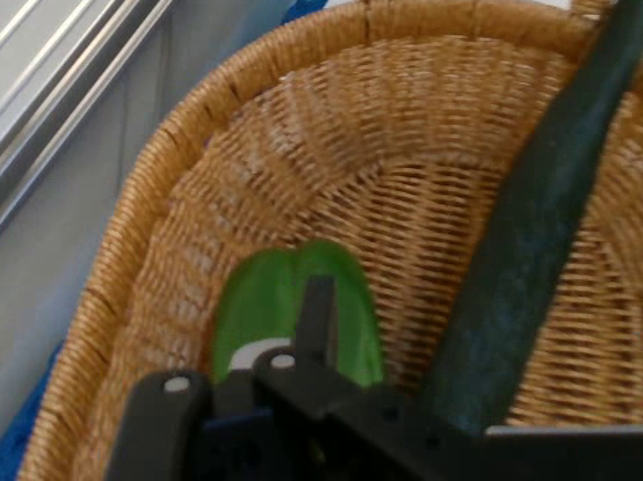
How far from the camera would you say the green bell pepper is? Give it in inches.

The distance from the camera to the green bell pepper comes out to 12.0 inches.

